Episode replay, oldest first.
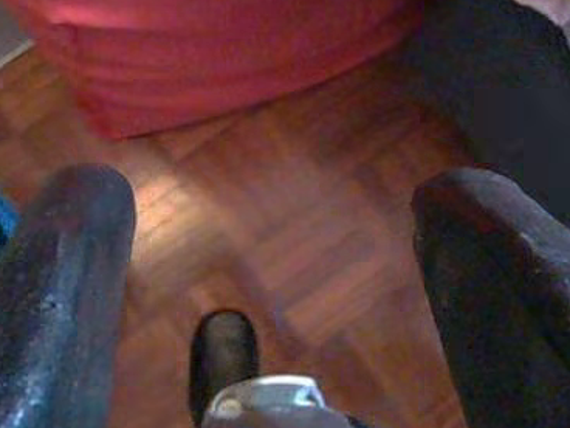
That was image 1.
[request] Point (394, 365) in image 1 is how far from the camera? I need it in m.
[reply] 0.691 m
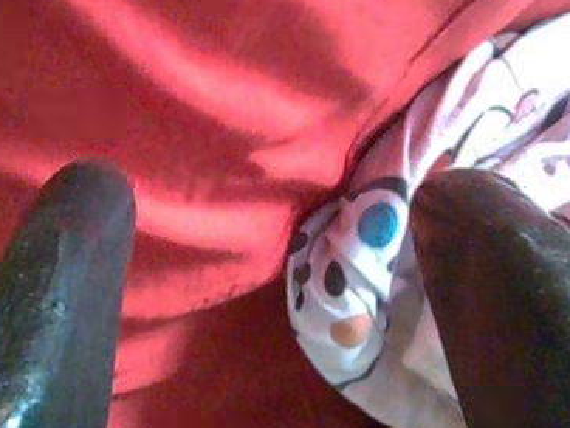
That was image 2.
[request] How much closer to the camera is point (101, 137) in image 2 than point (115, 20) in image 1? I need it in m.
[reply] 0.231 m
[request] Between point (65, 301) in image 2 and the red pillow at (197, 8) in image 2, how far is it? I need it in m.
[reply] 0.120 m
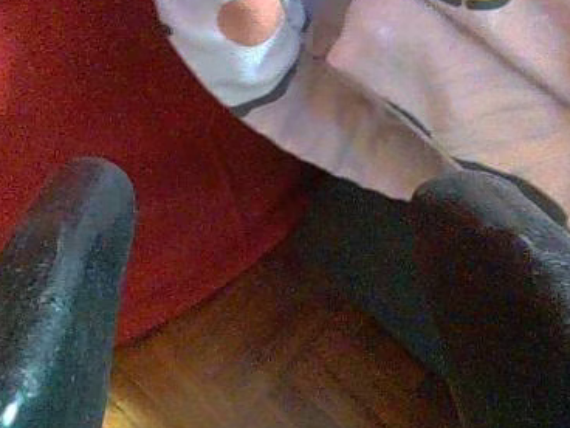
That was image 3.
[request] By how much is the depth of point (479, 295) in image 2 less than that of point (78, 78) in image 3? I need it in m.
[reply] 0.204 m
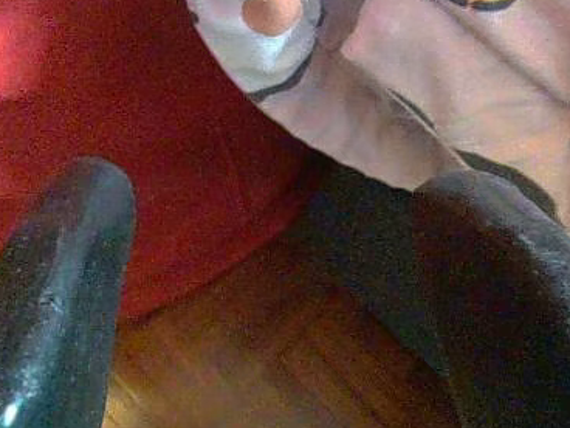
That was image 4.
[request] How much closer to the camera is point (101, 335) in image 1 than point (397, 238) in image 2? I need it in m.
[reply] 0.317 m
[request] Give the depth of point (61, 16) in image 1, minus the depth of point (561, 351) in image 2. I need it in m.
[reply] 0.345 m
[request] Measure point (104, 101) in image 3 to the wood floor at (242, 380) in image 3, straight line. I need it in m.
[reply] 0.349 m
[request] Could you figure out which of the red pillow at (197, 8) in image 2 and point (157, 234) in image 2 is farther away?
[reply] point (157, 234) in image 2
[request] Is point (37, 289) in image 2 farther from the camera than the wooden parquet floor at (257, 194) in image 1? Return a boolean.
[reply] false
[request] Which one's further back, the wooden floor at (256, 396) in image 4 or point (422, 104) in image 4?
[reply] the wooden floor at (256, 396) in image 4
